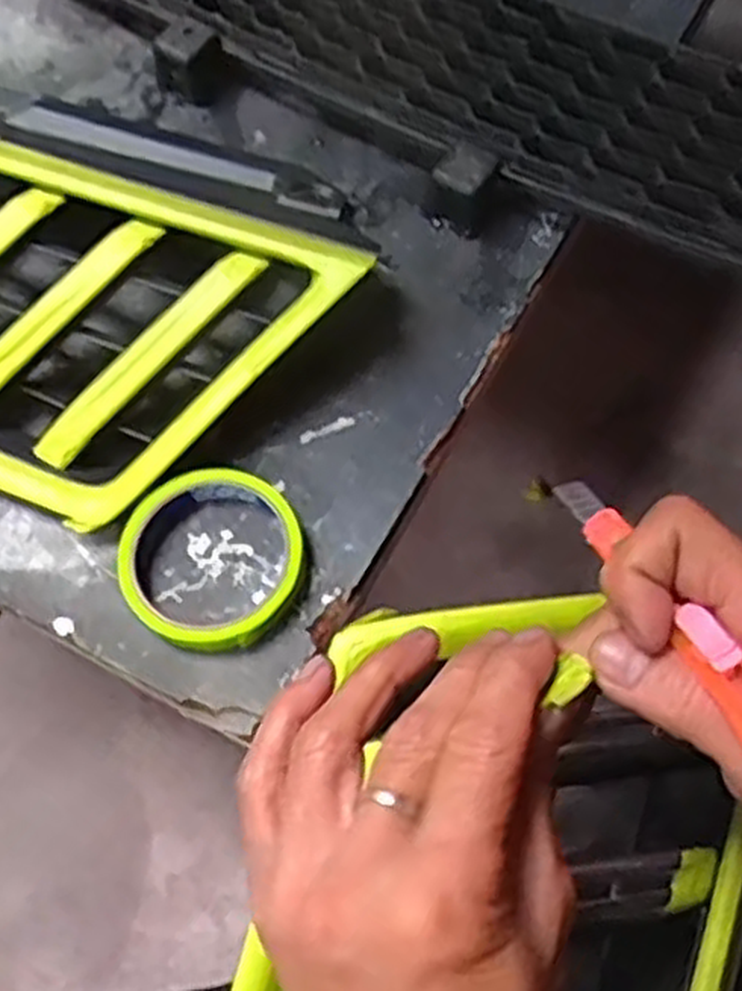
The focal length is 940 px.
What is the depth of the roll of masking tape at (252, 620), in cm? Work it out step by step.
Edge pixels: (116, 560), (306, 560)
Real size ≈ 9.9 cm
Size in the image = 306 − 116 = 190 px
Distance from the camera = focal length × real size ÷ size in the image = 940 × 9.9 ÷ 190 = 49.0 cm
